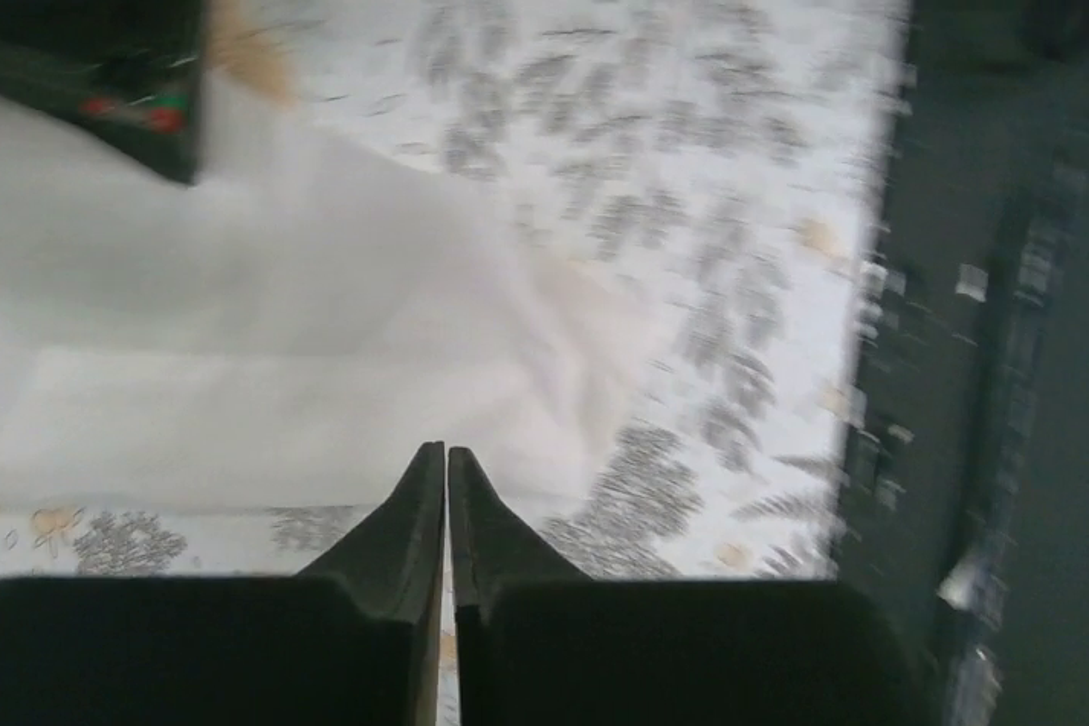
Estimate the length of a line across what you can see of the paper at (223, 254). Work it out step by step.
Actual size ≈ 16.3 cm
Edges: (197, 510), (240, 92)
Size in pixels = √((240 − 197)² + (510 − 92)²) = 420 px
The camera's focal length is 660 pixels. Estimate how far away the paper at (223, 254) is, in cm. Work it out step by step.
Depth = focal length × actual size ÷ size in pixels = 660 × 16.3 ÷ 420 = 25.6 cm
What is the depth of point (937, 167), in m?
0.230
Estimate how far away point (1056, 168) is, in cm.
22.7
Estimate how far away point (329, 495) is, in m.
0.266
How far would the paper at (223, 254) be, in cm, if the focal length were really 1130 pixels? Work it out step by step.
Depth = focal length × actual size ÷ size in pixels = 1130 × 16.3 ÷ 420 = 43.9 cm
